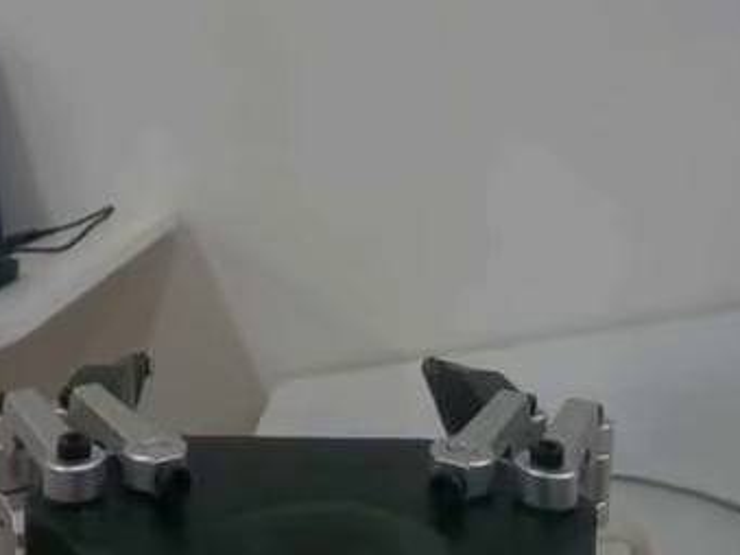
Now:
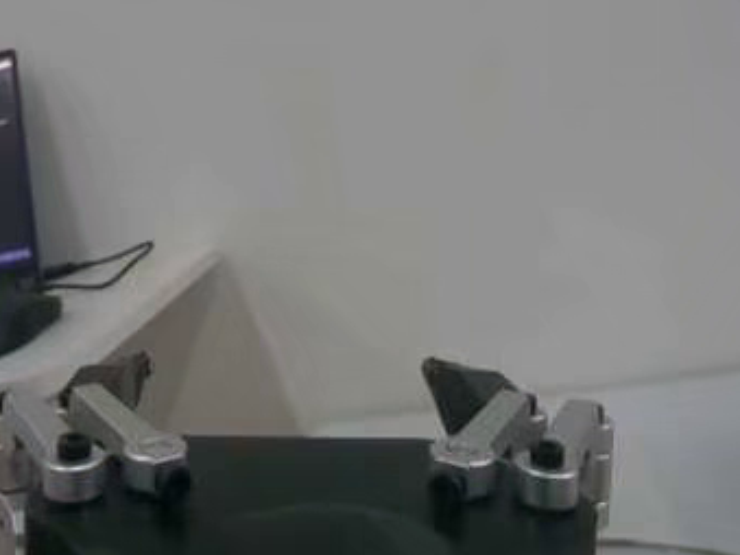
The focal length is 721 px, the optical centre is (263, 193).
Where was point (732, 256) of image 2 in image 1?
[670, 205]
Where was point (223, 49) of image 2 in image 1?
[177, 14]
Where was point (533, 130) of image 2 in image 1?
[480, 87]
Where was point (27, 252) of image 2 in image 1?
out of view
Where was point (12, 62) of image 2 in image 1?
out of view
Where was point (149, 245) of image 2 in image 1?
[109, 210]
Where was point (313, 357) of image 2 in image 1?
[273, 314]
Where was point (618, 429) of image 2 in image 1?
[561, 372]
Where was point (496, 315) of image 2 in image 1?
[448, 269]
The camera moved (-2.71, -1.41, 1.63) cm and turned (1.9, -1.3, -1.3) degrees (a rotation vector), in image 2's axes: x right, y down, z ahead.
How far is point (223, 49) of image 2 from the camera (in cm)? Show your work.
Same point in image 1: (177, 14)
Lens distortion: small
Without the rotation = (177, 14) rotated by (-1.9, 1.3, 1.3) degrees = (198, 38)
Disparity in x = 198 - 223 = -25 px
Pixels from centre = 198 - 263 = -65 px
Depth = (focal length * move right - pixels from centre * move ahead) / disparity = (721 * (-2.71) - (-65) * 1.63) / (-25) = (-1953.91 - (-105.95)) / (-25) = -1847.96 / (-25) = 73.9 cm
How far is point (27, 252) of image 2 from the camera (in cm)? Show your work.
Same point in image 1: out of view, so can't triangulate
Depth: about 74.0 cm
